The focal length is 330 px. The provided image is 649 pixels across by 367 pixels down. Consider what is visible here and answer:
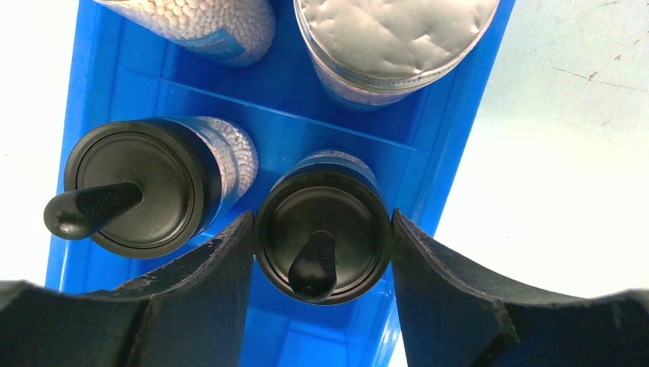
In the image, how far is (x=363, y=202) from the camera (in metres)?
0.137

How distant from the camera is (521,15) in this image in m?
0.232

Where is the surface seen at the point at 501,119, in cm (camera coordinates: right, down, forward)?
(13.0, -4.8, 24.5)

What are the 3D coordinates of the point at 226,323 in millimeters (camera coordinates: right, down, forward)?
(-28, 39, 93)

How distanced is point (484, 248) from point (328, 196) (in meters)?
0.185

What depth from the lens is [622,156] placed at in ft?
0.818

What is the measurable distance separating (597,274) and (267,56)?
313mm

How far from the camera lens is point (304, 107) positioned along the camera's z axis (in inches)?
9.52

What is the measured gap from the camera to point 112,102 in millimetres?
180

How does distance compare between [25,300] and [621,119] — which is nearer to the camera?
[25,300]

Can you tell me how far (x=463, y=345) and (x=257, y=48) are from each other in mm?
197

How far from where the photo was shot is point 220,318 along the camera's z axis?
0.290ft

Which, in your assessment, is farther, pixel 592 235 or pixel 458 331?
pixel 592 235

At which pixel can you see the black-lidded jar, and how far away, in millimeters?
(336, 202), 137 millimeters

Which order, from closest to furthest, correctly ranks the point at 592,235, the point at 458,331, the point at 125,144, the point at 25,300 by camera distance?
the point at 25,300
the point at 458,331
the point at 125,144
the point at 592,235

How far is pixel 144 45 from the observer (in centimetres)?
19.4

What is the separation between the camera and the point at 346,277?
5.60 inches

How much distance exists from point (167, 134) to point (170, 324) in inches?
3.89
